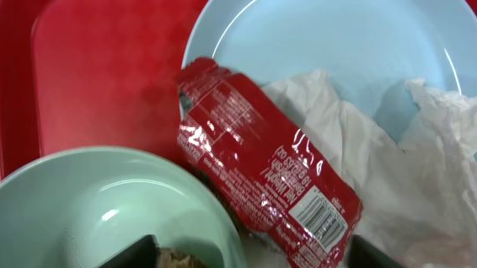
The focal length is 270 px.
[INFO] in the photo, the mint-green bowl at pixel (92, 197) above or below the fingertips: Above.
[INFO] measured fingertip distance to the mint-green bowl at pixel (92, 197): 9.6 cm.
